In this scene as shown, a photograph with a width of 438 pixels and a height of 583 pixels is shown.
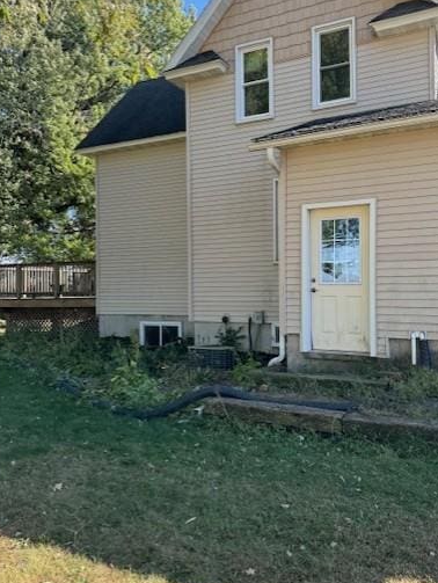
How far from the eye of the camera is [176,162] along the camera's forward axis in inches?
448

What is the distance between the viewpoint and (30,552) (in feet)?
10.6

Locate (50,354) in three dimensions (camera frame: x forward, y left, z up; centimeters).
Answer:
(1042, 325, -120)

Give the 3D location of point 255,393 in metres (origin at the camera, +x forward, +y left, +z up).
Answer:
(6.44, -0.44, -1.23)

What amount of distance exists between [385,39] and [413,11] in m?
0.60

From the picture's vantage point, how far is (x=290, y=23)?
9116mm

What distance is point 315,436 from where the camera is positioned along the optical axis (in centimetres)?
507

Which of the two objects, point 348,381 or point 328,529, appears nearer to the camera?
point 328,529

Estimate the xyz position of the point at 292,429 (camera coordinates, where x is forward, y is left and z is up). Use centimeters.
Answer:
(526, -73, -136)

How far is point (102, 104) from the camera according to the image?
1921 centimetres

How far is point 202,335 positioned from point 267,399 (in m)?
4.15

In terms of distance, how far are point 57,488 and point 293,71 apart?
773 centimetres

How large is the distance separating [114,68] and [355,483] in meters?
17.3

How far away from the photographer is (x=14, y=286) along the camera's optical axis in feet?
46.4

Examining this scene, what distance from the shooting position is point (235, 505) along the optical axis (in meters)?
3.70

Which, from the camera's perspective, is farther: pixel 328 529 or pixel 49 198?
pixel 49 198

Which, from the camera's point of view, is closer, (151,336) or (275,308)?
(275,308)

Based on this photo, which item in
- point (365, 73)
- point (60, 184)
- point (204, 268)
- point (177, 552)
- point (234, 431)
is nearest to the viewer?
point (177, 552)

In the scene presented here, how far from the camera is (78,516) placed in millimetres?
3653

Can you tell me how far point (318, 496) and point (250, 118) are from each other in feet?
24.0

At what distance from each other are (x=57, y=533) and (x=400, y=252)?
534cm

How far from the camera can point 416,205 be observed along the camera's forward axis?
684 centimetres

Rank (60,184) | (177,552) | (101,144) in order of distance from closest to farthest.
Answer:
(177,552) → (101,144) → (60,184)
